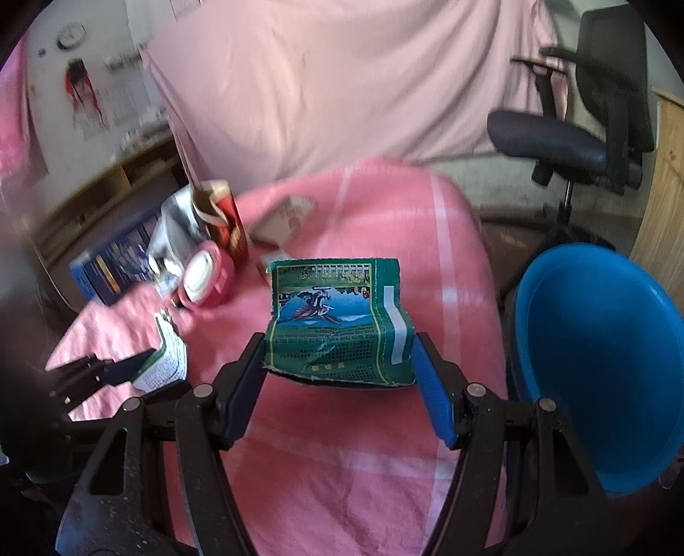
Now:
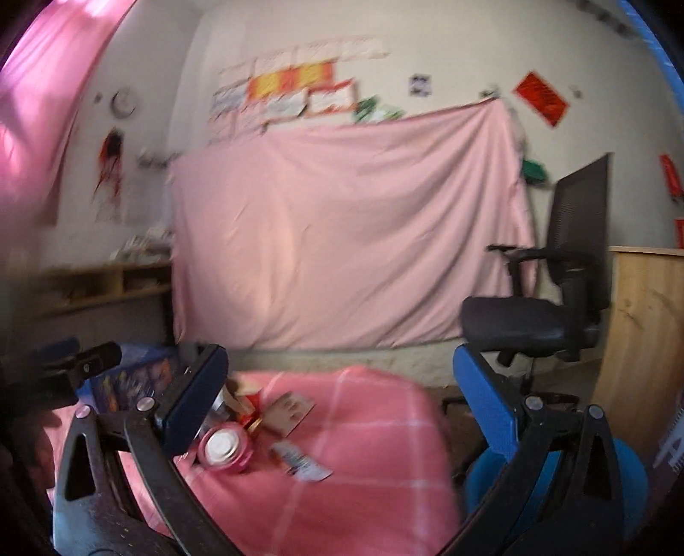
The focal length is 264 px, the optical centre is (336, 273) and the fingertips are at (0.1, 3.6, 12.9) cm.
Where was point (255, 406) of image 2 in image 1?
[229, 209]
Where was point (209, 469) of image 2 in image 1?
[192, 309]
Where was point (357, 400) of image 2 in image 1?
[369, 190]
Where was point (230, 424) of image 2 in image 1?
[204, 244]
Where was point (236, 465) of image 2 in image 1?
[213, 293]
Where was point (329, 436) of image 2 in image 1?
[333, 236]
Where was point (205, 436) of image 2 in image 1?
[184, 268]
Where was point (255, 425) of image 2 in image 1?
[235, 237]
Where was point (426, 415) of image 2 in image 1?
[458, 206]
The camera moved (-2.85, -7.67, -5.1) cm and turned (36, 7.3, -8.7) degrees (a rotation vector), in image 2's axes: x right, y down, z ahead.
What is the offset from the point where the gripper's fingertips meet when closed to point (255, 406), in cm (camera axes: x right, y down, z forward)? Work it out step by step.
In image 1: (229, 209)
Lens distortion: too large to triangulate
Depth ~ 23.7 cm
Right of the camera ~ -8.4 cm
Down from the camera ~ 13.6 cm
Offset = (right, down, depth) - fingertips = (-8.4, 13.6, 23.7) - (0.1, 3.6, 12.9) = (-8.5, 10.0, 10.8) cm
Between the fingers? no
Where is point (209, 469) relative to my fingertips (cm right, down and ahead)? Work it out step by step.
In image 1: (192, 309)
Lens distortion: too large to triangulate
Depth ~ 18.1 cm
Right of the camera ~ -12.5 cm
Down from the camera ~ 19.1 cm
Offset = (right, down, depth) - fingertips = (-12.5, 19.1, 18.1) - (0.1, 3.6, 12.9) = (-12.6, 15.5, 5.2) cm
Between the fingers? no
